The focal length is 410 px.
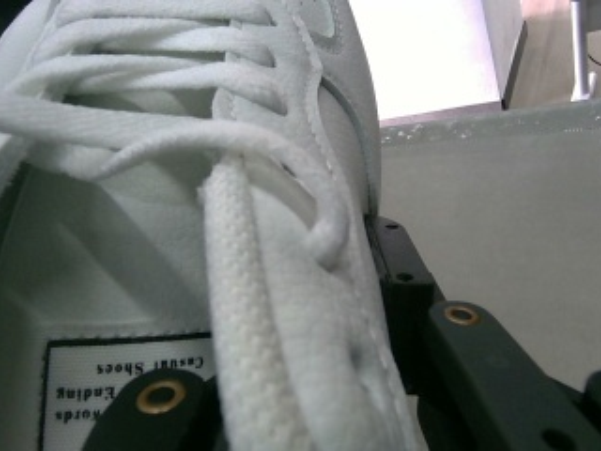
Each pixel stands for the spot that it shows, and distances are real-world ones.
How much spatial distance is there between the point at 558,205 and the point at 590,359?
9.5 centimetres

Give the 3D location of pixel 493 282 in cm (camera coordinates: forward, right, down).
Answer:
(20.8, 10.1, 3.0)

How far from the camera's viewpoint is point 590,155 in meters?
0.239

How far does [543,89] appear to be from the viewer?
1.697 meters

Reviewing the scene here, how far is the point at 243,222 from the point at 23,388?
0.070 metres

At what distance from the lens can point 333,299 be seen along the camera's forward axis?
0.063 metres

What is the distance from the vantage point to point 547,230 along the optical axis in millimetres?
216

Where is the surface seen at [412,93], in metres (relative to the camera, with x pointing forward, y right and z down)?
(1.861, 0.518, -0.612)

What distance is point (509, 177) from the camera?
25.7 centimetres

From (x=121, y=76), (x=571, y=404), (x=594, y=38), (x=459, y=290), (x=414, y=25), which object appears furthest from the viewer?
(x=594, y=38)

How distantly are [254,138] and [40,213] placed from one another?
6.0 centimetres

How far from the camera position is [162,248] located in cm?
9.4

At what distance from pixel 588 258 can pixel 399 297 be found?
166mm

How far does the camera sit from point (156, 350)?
0.306ft

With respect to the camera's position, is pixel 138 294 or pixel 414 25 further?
pixel 414 25

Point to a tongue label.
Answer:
(109, 386)

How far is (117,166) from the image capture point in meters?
0.077

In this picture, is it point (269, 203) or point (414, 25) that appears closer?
point (269, 203)
